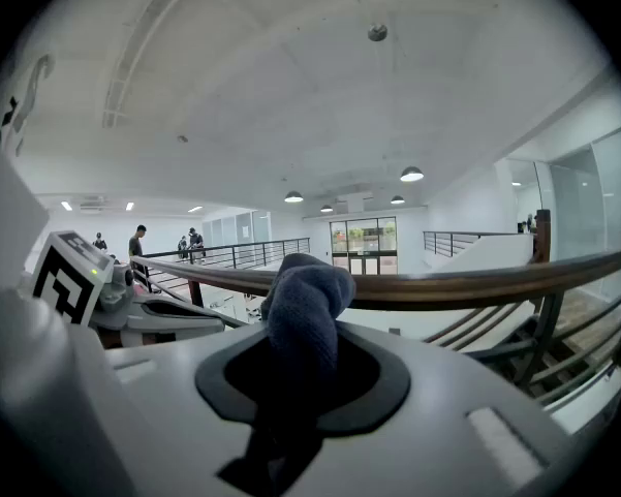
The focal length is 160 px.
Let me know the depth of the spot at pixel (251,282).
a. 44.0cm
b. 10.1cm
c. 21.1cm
a.
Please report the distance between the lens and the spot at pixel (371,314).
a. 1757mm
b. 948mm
a.
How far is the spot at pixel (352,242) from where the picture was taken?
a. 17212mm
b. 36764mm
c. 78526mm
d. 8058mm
d.
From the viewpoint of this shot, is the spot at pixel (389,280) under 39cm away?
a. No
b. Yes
b.
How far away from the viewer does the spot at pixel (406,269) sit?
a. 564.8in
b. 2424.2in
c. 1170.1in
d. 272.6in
d.
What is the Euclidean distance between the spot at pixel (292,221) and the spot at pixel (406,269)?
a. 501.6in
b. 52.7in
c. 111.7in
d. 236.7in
d.
